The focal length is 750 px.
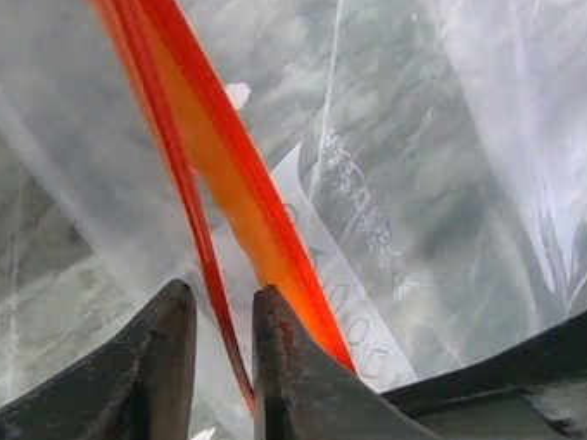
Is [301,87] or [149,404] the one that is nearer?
[149,404]

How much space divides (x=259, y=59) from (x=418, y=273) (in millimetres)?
97

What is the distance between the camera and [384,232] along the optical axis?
21.5 centimetres

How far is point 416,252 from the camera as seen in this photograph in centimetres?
22.9

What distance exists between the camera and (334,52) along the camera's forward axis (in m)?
0.179

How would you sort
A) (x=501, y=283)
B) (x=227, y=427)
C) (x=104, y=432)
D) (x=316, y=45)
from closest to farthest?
(x=104, y=432) → (x=316, y=45) → (x=227, y=427) → (x=501, y=283)

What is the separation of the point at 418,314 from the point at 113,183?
0.124m

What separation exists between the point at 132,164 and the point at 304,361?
0.072 meters

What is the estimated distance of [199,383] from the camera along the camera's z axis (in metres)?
0.193

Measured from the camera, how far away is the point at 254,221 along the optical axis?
159 millimetres

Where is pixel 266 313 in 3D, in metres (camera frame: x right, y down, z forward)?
(-0.005, 0.015, 0.123)

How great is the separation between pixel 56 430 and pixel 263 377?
0.028 m

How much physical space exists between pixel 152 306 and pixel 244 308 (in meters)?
0.066

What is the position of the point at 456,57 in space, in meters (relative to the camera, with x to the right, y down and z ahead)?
(0.044, -0.045, 0.206)

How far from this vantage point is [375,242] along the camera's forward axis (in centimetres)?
21.5

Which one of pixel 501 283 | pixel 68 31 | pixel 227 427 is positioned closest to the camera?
pixel 68 31

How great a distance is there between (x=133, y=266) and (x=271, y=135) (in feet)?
0.146

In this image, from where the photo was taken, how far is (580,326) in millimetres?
154

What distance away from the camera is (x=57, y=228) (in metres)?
0.150

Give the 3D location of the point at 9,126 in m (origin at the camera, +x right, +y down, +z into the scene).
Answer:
(-0.053, -0.017, 0.136)

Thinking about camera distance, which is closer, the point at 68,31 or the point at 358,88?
the point at 68,31

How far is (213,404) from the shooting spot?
20.0 cm

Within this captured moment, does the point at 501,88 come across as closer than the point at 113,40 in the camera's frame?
No
